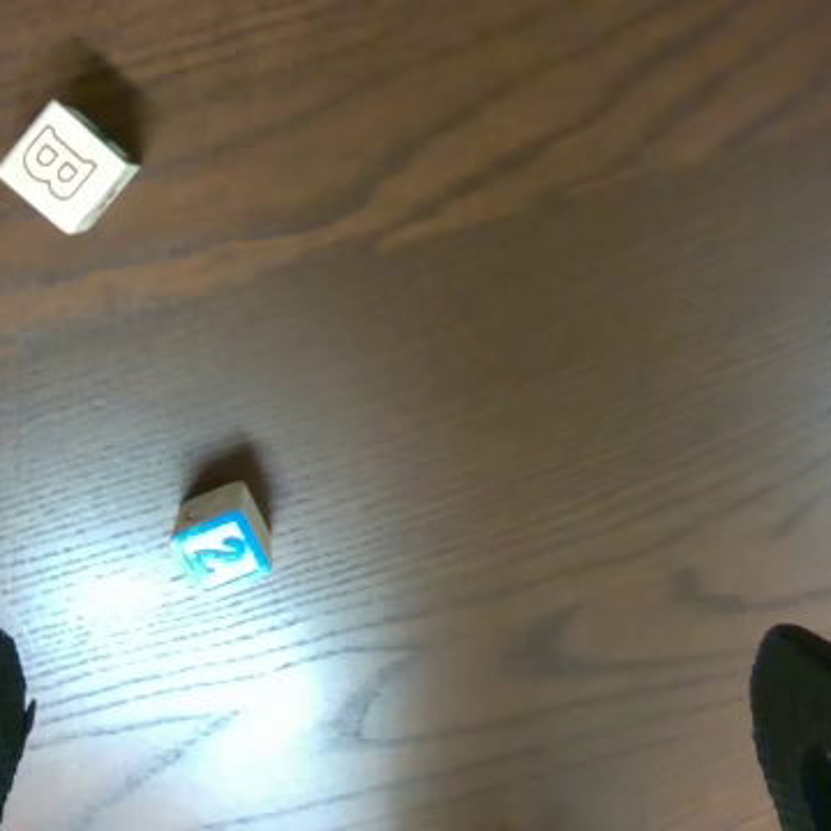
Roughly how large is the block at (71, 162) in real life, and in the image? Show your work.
Physical span ≈ 3.2 cm
Edge pixels: (34, 207), (98, 131)
Span in the image = √((98 - 34)² + (207 - 131)²) = 99 px
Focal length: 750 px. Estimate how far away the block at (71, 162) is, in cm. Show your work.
Depth = focal length × physical span / span in the image = 750 × 3.2 / 99 = 24.2 cm
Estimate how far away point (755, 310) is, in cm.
31.8
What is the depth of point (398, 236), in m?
0.289
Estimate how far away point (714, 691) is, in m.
0.372
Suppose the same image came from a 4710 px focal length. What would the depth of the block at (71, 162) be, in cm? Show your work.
Depth = focal length × physical span / span in the image = 4710 × 3.2 / 99 = 152.2 cm
